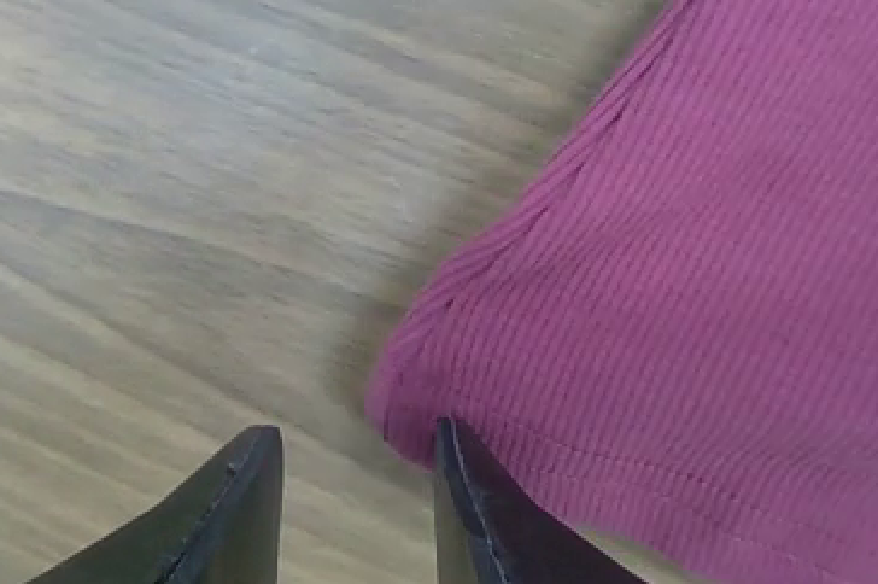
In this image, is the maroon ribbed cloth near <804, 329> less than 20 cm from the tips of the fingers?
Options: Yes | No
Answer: Yes
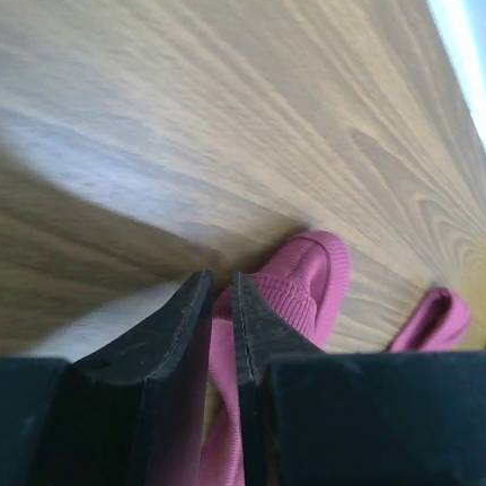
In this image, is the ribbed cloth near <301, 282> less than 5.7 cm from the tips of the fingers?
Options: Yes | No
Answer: Yes
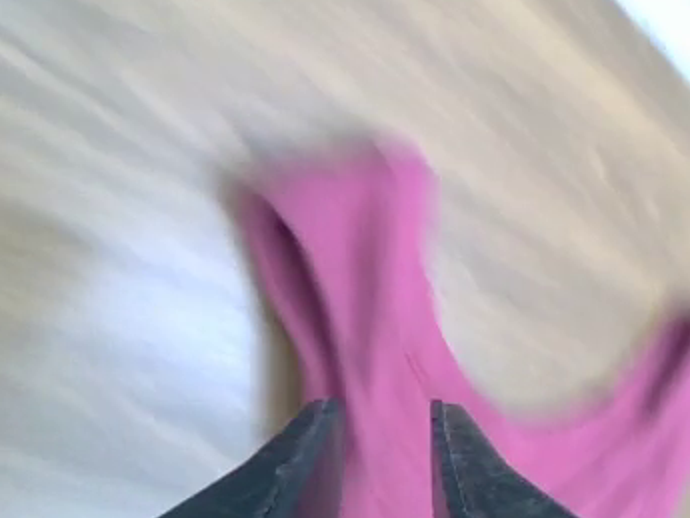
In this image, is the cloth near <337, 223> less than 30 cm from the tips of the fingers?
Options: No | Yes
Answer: Yes
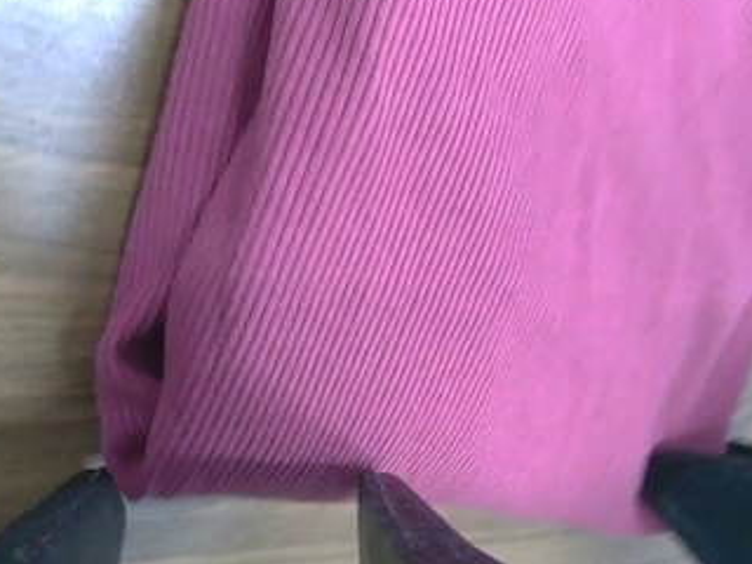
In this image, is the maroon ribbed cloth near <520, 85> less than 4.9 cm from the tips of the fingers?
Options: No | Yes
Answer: No
